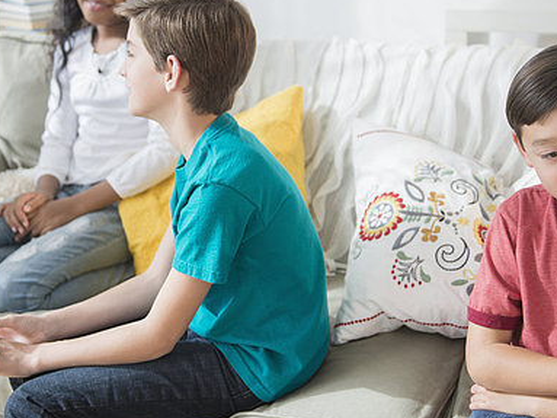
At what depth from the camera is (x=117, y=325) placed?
139cm

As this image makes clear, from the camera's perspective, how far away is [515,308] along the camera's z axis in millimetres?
1136

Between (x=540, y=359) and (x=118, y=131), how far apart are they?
1.06m

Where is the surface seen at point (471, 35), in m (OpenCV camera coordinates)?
(0.49, -0.44, 2.13)

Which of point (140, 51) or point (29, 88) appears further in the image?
point (29, 88)

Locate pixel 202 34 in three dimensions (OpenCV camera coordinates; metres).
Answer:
(-0.11, -0.25, 1.19)

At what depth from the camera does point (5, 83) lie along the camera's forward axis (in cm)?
199

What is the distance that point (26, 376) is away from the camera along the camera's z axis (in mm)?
1252

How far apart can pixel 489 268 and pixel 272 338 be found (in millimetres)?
330

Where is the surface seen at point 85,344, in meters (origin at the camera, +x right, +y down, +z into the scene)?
(-0.28, 0.20, 1.22)

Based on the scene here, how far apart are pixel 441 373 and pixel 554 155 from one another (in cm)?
43

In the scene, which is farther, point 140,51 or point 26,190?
point 26,190

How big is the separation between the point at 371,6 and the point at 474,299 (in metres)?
1.47

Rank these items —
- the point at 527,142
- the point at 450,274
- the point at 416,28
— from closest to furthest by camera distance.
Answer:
1. the point at 527,142
2. the point at 450,274
3. the point at 416,28

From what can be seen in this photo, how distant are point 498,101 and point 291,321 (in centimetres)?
65

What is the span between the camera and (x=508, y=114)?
1101mm

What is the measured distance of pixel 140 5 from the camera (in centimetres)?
123

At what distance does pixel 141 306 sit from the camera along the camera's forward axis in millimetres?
1393

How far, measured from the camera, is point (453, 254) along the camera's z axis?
4.57 ft

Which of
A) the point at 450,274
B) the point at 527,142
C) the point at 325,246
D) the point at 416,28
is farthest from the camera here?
the point at 416,28

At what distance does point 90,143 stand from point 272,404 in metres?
0.82

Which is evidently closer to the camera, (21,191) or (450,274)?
(450,274)

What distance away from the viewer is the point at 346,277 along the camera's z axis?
1.46 metres
